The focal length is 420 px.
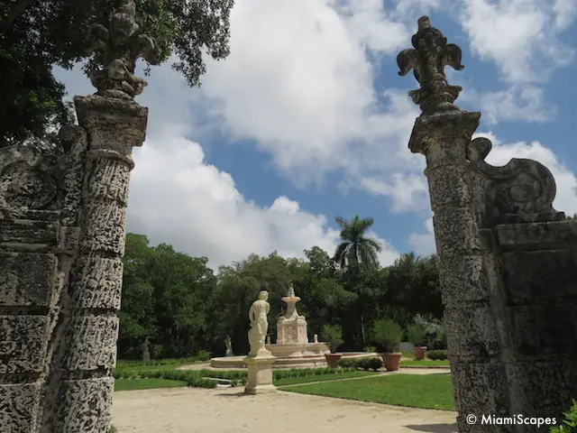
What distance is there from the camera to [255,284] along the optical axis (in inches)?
1335

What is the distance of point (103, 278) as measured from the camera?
3797 millimetres

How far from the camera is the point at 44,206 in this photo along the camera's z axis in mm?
3895

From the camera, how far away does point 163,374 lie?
17516 millimetres

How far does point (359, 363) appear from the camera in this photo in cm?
1803

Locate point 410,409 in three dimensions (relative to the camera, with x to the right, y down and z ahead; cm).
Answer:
(251, 398, 861)

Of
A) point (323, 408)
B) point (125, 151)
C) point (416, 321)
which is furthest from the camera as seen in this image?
point (416, 321)

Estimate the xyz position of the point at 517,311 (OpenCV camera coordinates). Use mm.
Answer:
(2105, 873, 3838)

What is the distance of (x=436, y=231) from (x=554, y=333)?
4.48 feet

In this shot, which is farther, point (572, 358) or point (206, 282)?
point (206, 282)

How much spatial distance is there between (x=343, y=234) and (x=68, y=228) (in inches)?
1426

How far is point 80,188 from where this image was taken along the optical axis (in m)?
3.99

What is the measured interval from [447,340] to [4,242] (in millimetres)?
4181

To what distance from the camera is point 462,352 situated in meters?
3.87

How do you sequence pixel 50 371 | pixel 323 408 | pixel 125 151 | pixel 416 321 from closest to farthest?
1. pixel 50 371
2. pixel 125 151
3. pixel 323 408
4. pixel 416 321

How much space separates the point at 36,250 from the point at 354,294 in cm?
3311

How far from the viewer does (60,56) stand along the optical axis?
26.4 feet

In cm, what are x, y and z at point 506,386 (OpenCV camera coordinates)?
(195, 152, 375)

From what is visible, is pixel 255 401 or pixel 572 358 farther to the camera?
pixel 255 401

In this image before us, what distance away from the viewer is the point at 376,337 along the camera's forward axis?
953 inches

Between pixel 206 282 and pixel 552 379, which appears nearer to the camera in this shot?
pixel 552 379

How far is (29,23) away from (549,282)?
9.33 metres

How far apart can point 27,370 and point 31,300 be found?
57 cm
